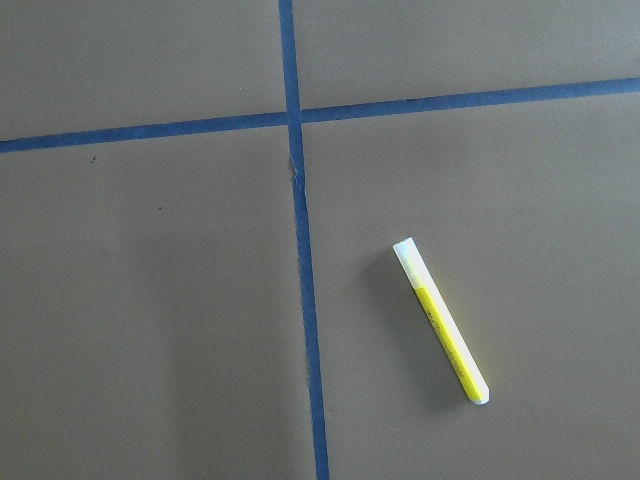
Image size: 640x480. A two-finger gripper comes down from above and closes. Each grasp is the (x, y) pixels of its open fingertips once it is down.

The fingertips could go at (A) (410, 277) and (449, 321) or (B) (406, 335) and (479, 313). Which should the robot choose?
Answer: B

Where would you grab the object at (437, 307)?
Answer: [[418, 331], [463, 310]]

